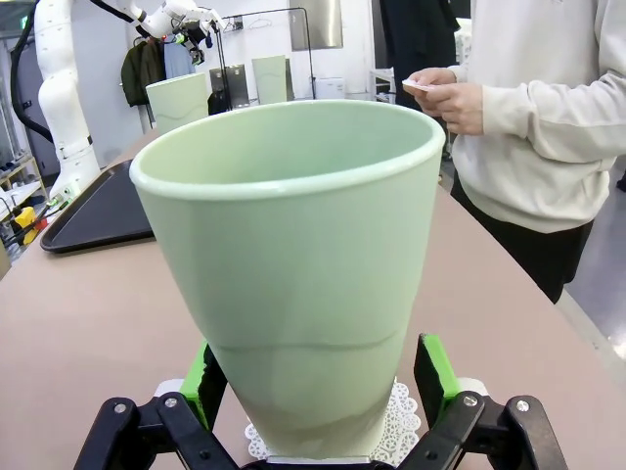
In the comparison between point (326, 88) and point (603, 305), the closer to the camera is point (603, 305).
From the lens, point (211, 18) is about 91 cm away.
In the depth comparison of point (265, 26) and point (13, 275), the closer one is point (13, 275).
Compared with point (366, 125), point (65, 160) is farther from the lens by 66 cm.
Measured in 3D, the distance from point (603, 305) to point (13, 275) is 211 cm.
